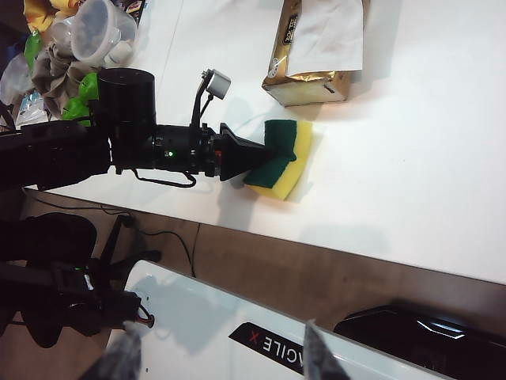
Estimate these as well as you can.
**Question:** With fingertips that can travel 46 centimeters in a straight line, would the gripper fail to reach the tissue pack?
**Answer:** no

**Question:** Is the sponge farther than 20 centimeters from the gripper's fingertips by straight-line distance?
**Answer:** yes

